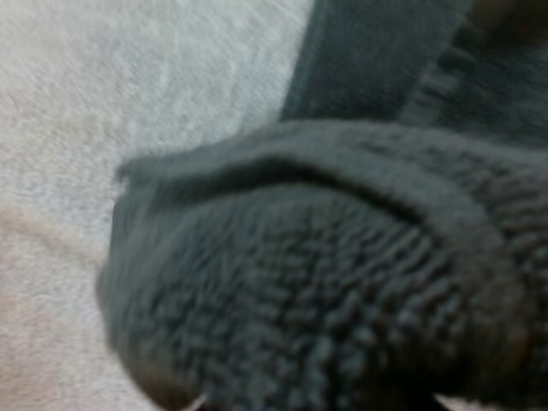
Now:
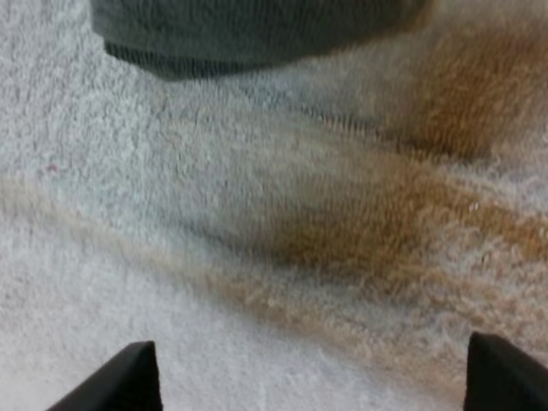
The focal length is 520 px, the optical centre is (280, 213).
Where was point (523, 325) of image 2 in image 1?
out of view
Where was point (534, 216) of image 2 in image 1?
out of view
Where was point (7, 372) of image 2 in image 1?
out of view
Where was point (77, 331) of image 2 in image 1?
out of view
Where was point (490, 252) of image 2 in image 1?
out of view
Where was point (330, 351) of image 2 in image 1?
out of view
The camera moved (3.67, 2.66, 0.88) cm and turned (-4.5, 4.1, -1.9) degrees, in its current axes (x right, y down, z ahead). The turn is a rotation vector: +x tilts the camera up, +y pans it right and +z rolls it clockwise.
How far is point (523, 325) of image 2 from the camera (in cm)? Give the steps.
In image 1: out of view, so can't triangulate
Estimated depth: about 23.2 cm
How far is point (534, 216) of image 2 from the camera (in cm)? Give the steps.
In image 1: out of view, so can't triangulate
Estimated depth: about 23.1 cm
